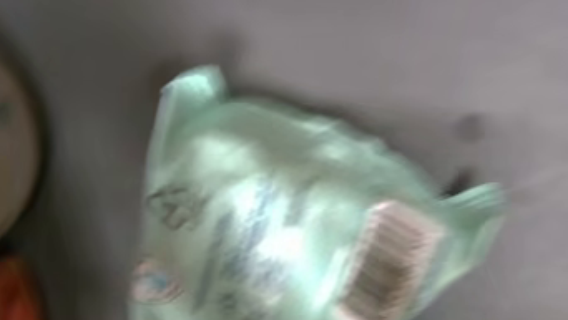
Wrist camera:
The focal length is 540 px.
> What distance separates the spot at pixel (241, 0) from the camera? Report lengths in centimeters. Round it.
13
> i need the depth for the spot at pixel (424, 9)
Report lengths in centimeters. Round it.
12
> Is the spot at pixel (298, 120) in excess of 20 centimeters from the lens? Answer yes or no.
No.
